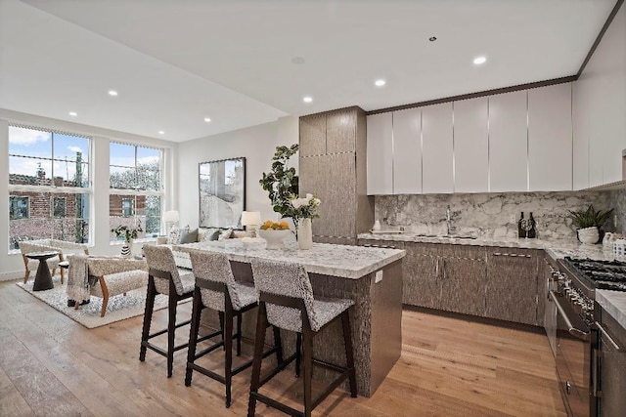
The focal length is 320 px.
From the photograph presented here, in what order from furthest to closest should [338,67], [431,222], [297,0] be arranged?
1. [431,222]
2. [338,67]
3. [297,0]

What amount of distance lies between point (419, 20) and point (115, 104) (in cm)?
464

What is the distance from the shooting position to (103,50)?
326 centimetres

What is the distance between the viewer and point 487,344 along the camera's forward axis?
3055 mm

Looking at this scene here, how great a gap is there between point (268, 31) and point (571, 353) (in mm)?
2973

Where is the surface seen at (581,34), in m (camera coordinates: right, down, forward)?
(2.16, -1.40, 2.55)

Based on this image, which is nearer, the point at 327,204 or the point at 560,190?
the point at 560,190

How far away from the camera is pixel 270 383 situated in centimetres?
236

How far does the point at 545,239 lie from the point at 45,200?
801cm

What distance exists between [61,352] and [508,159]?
4.94 meters

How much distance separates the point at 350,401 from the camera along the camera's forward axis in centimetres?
212

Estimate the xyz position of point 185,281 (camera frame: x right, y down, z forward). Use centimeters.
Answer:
(-111, 64, 275)

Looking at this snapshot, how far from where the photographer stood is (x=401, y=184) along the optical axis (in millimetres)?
4371

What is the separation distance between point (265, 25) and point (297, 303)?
2066 mm

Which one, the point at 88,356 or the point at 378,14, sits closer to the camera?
the point at 378,14

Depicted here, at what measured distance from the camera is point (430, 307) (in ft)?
12.4

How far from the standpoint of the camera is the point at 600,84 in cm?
254

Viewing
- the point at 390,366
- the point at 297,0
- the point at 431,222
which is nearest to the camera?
the point at 297,0

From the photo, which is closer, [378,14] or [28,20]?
[378,14]

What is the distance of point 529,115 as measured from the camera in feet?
11.7

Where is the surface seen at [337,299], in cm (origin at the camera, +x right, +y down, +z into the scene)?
(17, 64, 222)

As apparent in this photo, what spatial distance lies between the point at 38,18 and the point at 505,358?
499cm

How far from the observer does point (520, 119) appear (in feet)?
11.8
